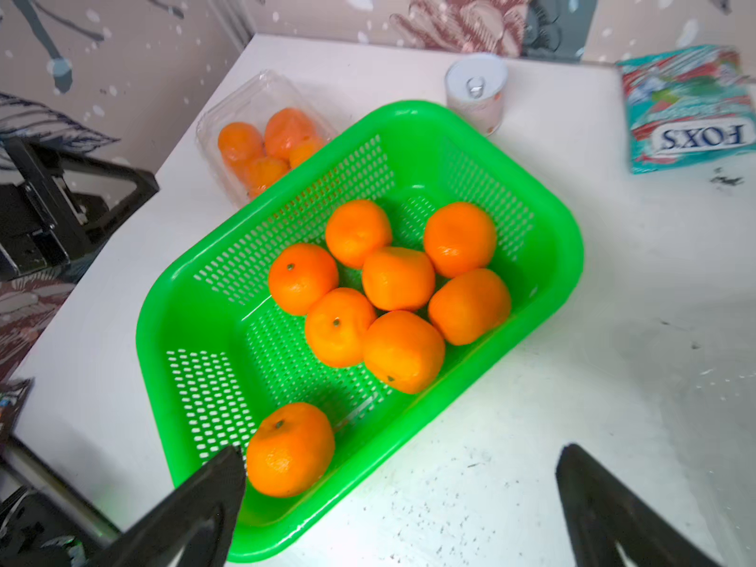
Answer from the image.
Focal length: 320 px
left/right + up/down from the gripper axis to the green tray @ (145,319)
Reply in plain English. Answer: The alignment correction needed for the green tray @ (145,319) in the gripper frame is 25.4 cm to the left and 8.4 cm down.
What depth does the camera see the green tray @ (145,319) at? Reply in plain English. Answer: From the viewpoint of this photo, the green tray @ (145,319) is 31.2 cm away.
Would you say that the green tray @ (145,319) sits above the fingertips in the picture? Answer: Yes.
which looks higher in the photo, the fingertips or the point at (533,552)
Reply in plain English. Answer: In the photo, the fingertips appear higher than the point at (533,552).
